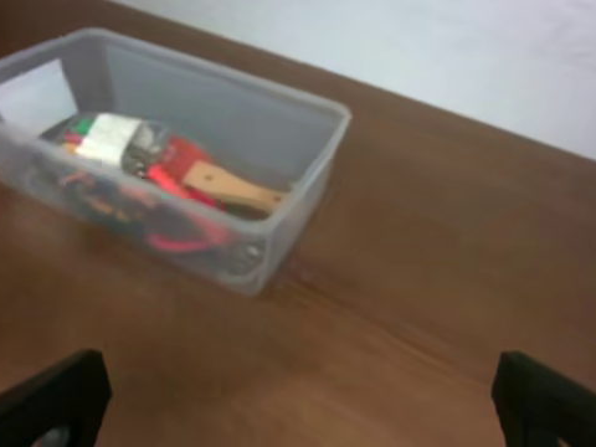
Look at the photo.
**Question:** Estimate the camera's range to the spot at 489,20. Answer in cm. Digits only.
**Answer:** 51.6

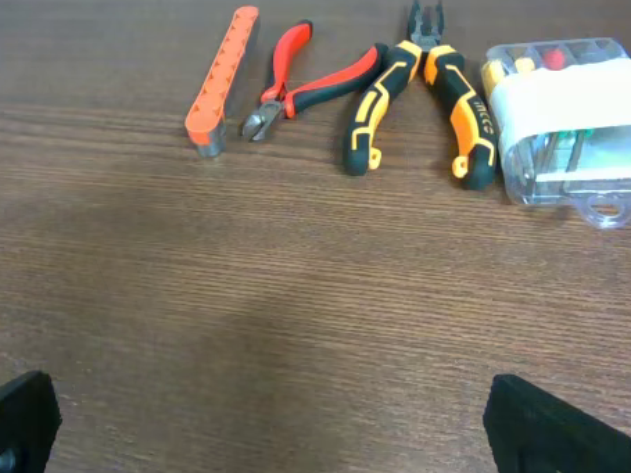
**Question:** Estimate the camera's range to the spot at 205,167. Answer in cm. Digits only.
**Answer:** 25.3

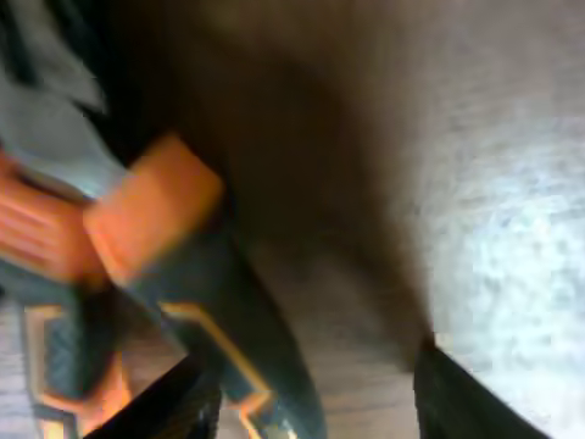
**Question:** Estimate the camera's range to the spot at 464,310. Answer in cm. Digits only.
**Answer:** 8.7

